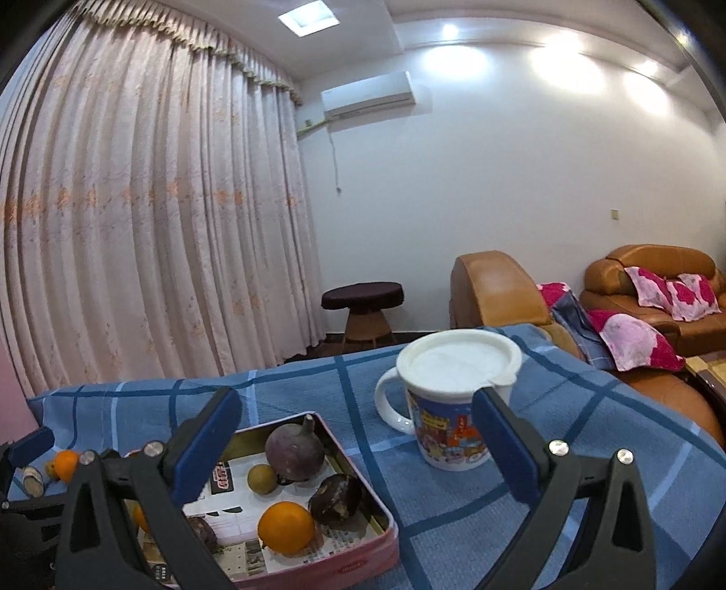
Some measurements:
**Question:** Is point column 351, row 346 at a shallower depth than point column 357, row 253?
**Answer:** yes

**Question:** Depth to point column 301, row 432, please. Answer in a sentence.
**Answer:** The photo places point column 301, row 432 at a depth of 0.20 m.

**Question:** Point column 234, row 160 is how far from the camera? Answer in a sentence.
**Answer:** The depth of point column 234, row 160 is 1.57 m.

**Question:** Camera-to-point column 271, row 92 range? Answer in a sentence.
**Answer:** The z-distance from the camera to point column 271, row 92 is 1.89 m.

